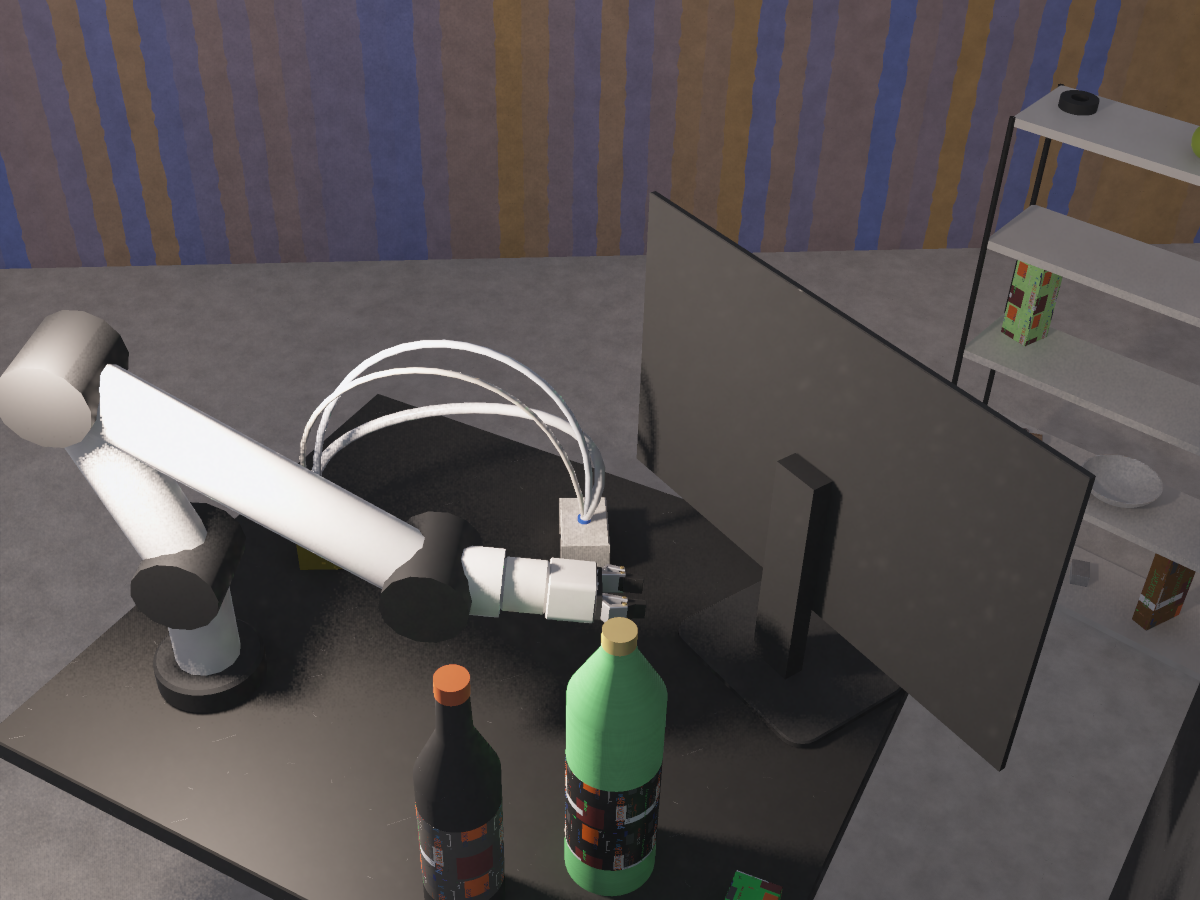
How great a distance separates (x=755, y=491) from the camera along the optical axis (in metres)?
1.484

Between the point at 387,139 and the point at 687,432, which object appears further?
the point at 387,139

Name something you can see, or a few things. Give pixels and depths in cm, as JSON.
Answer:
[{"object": "bottle", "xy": [613, 764], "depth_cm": 118.7}]

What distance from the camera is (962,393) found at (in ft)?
3.853

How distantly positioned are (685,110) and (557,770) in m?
2.661

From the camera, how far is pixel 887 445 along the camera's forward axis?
1.276 meters

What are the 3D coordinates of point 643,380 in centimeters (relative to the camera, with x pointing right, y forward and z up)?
(5.0, 159.7, 8.1)

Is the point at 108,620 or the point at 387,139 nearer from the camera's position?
the point at 108,620

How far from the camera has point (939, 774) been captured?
8.301 ft

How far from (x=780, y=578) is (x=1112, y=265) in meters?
1.386

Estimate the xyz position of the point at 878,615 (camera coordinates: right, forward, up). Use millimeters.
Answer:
(279, 1377, -166)

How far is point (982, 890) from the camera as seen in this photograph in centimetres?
233.6

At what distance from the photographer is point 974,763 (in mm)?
2552

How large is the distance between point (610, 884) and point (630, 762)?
6.87 inches

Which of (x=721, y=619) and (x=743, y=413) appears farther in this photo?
(x=721, y=619)

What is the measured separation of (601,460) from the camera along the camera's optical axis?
62.81 inches

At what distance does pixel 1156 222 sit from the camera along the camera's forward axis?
4093 mm

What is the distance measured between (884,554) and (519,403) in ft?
1.389
